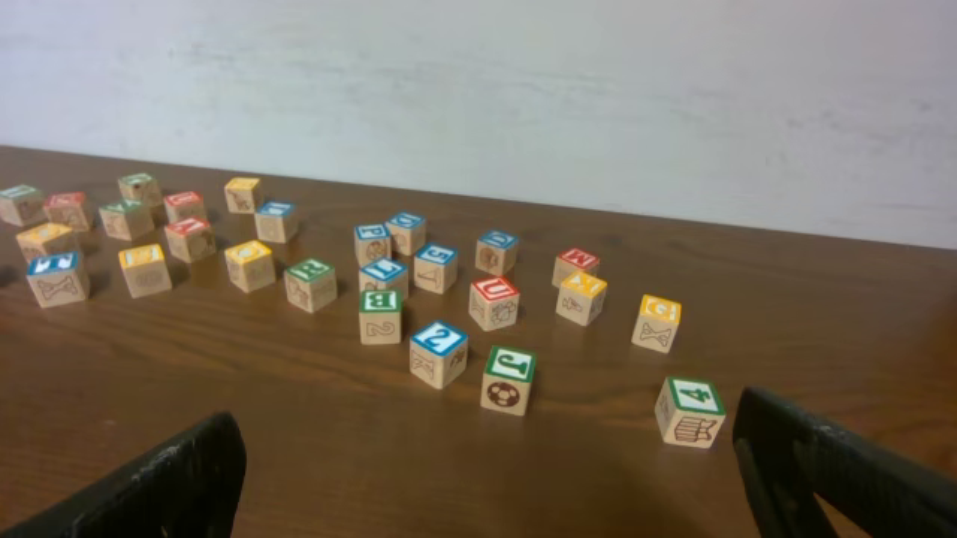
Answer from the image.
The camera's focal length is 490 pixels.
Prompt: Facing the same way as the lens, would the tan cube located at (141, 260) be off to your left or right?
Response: Left.

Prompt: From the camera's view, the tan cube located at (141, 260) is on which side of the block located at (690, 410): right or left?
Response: Left.

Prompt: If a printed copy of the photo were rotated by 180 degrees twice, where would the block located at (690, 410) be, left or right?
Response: Right.

